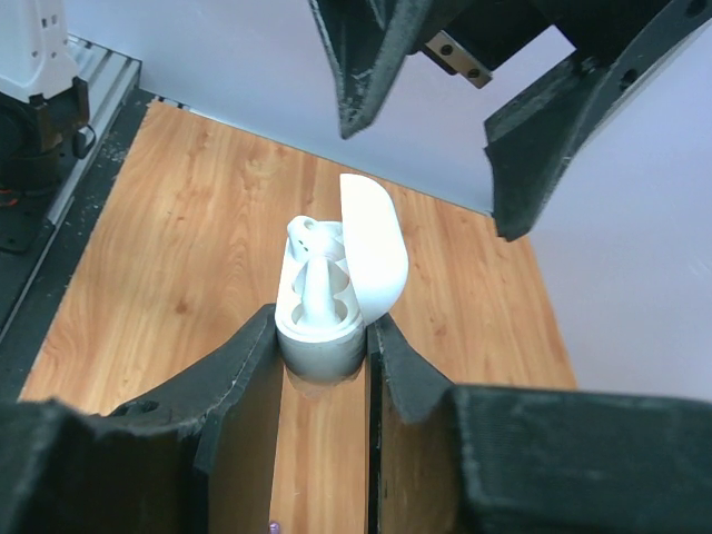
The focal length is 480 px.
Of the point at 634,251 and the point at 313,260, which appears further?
the point at 634,251

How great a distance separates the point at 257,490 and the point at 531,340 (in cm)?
72.1

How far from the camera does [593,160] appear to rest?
0.831 meters

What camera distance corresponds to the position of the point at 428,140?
34.15 inches

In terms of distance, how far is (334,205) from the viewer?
74.1 cm

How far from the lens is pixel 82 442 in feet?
0.130

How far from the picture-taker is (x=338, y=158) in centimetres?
88.6

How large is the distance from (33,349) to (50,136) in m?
0.203

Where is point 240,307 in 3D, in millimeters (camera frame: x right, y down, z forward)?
(-136, 48, 557)

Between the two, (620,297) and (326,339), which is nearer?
(326,339)

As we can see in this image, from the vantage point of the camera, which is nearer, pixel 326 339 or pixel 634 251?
pixel 326 339

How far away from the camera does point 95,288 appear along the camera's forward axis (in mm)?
490

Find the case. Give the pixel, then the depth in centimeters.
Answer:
[320,334], 11.4 centimeters

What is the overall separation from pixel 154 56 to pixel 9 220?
0.379m

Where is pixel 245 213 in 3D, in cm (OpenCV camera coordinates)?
(-15.2, -7.4, 64.8)

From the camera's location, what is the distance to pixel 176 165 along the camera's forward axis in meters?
0.644

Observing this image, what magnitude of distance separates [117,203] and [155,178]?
0.223ft

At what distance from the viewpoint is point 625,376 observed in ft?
2.212
